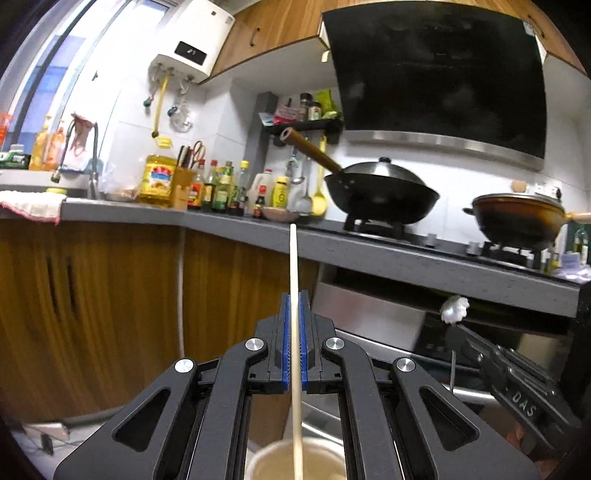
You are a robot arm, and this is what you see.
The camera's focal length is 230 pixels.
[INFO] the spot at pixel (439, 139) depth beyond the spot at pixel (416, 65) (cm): 13.1
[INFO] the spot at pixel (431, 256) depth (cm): 27.9
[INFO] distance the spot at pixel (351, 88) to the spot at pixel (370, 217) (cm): 57.0
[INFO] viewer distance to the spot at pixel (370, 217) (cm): 59.7
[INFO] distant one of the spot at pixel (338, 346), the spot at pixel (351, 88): spot at pixel (351, 88)
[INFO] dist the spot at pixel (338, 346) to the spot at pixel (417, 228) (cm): 86.1
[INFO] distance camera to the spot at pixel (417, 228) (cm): 79.7
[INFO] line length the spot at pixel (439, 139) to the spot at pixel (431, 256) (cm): 68.5
